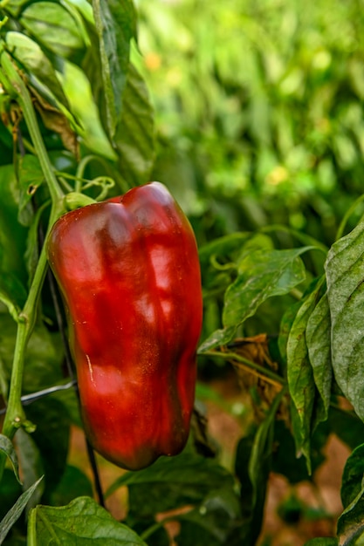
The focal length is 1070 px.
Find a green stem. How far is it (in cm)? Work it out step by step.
Pixel: (247, 364)
Endpoints: (202, 352), (285, 380)
Size in pixels = √((285 - 202)² + (380 - 352)²) = 88 px
True size ≈ 5.0 cm
Distance = focal length · true size / size in pixels = 1070 · 5.0 / 88 = 60.8 cm
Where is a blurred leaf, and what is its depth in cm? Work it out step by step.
Pixel: (303, 376)
Endpoints: (310, 472), (317, 283)
Size in pixels = √((317 - 310)² + (472 - 283)²) = 189 px
True size ≈ 9.4 cm
Distance = focal length · true size / size in pixels = 1070 · 9.4 / 189 = 53.2 cm
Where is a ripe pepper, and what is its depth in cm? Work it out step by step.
Pixel: (131, 321)
Endpoints: (123, 195), (141, 467)
Size in pixels = √((141 - 123)² + (467 - 195)²) = 273 px
True size ≈ 13.4 cm
Distance = focal length · true size / size in pixels = 1070 · 13.4 / 273 = 52.5 cm
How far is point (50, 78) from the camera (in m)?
0.599
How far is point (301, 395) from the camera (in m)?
0.533
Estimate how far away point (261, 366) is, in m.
0.619
